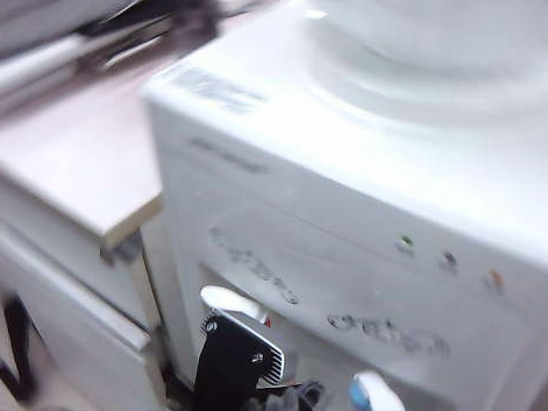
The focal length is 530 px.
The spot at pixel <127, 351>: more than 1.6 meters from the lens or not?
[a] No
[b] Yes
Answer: [a]
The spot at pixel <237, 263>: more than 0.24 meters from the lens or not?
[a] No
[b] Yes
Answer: [b]
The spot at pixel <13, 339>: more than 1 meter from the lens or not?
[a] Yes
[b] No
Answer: [a]
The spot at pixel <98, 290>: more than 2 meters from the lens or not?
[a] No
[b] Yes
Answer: [a]
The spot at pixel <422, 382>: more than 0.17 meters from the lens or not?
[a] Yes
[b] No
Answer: [a]
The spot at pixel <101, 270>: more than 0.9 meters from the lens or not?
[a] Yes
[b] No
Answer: [b]
